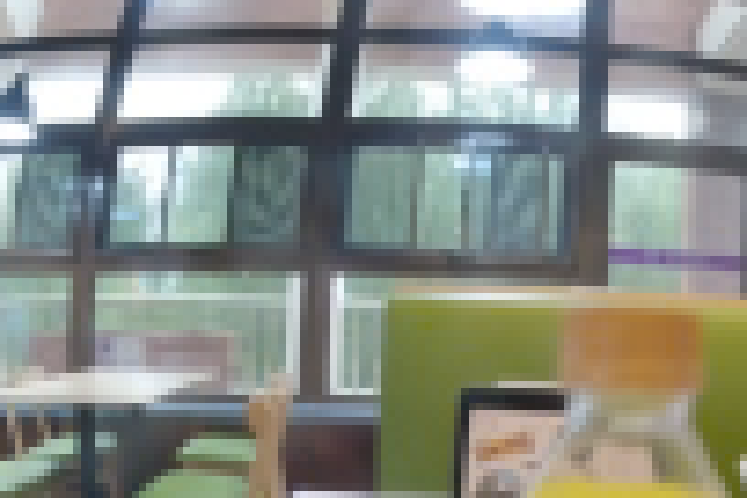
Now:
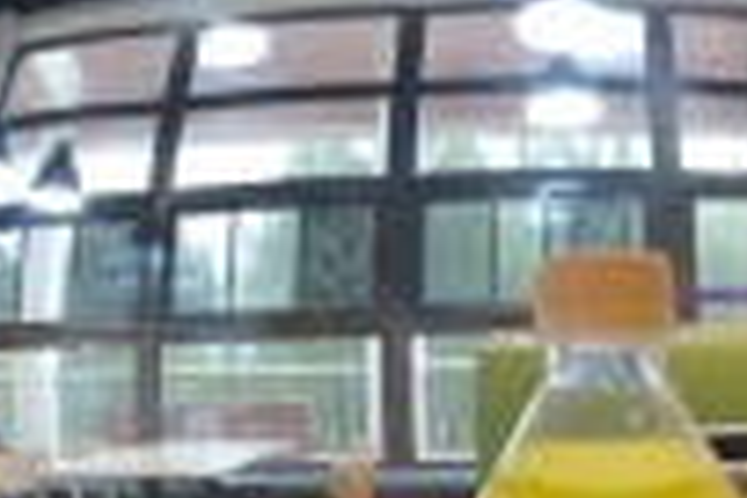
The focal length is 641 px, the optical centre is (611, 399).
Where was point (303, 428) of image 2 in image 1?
[223, 357]
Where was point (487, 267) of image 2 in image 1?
[409, 211]
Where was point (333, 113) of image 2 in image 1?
[276, 52]
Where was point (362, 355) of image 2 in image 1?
[283, 289]
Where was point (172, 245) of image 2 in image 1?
[112, 176]
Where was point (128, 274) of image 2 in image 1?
[69, 203]
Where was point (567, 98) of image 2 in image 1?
[501, 58]
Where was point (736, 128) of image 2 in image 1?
[664, 95]
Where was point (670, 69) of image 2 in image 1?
[605, 34]
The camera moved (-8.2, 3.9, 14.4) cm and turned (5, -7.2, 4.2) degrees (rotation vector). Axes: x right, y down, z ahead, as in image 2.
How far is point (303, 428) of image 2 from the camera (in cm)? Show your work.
Same point in image 1: (223, 357)
Lens distortion: too large to triangulate
Depth by eye ≈ 295.8 cm
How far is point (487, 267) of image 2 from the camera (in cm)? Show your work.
Same point in image 1: (409, 211)
Lens distortion: too large to triangulate
Depth by eye ≈ 306.5 cm
